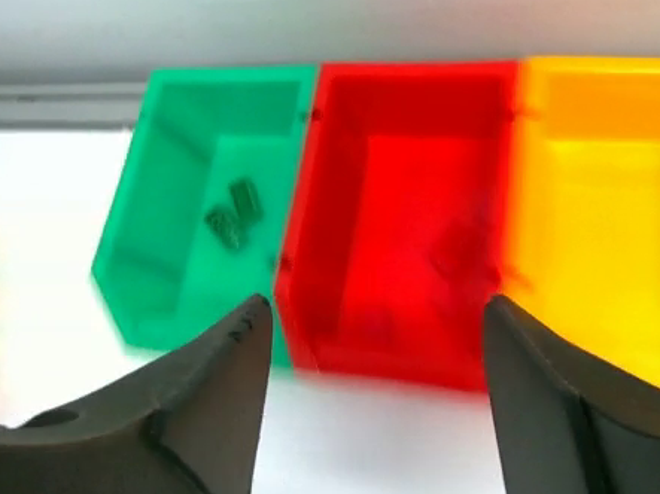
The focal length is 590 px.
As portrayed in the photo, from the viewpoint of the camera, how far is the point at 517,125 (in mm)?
286

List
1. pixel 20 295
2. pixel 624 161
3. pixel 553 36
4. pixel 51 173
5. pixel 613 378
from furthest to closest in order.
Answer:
pixel 51 173
pixel 20 295
pixel 553 36
pixel 624 161
pixel 613 378

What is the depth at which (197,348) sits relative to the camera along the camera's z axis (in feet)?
0.357

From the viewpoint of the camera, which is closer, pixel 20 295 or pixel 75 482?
pixel 75 482

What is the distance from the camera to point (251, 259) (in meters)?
0.407

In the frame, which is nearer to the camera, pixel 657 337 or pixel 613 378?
pixel 613 378

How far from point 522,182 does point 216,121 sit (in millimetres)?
236

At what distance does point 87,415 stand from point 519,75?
276 millimetres

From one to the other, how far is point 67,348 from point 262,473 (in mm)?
179

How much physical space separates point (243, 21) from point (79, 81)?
0.766ft

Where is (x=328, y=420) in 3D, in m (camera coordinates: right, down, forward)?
(0.000, 0.104, 0.360)

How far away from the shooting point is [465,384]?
302 mm

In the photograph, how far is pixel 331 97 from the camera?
0.335 meters

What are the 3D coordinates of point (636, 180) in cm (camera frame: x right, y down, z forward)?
(18.2, -3.9, 33.1)

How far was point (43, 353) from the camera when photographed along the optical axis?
0.448m

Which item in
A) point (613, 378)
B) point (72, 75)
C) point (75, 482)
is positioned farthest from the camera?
point (72, 75)

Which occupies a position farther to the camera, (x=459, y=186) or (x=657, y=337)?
(x=459, y=186)

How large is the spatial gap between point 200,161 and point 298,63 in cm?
12.4

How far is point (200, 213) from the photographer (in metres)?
0.431

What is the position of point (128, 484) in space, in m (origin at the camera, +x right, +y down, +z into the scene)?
(-0.022, 0.026, 0.068)

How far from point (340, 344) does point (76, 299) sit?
0.747ft

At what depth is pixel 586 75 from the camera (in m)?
0.285

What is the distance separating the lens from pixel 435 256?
36.1 centimetres
